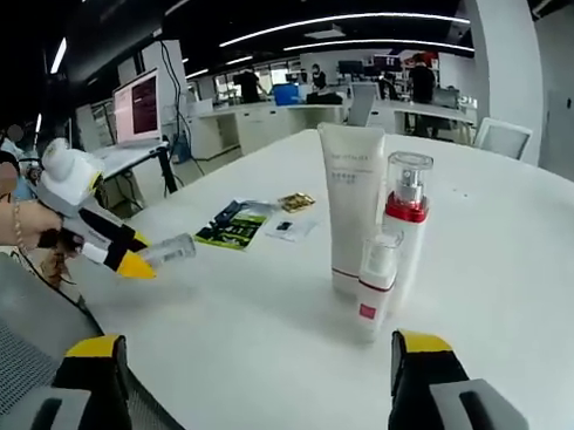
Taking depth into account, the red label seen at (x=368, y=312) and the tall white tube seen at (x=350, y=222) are 3 inches apart.
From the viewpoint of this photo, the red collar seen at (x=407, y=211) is 7 inches away.
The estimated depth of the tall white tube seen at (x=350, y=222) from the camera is 9 inches.
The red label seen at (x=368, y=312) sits 8 inches from the camera.
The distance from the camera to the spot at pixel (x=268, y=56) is 196 inches.
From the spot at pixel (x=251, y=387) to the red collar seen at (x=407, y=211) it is 8 inches.
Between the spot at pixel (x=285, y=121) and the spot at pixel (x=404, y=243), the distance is 104 inches.
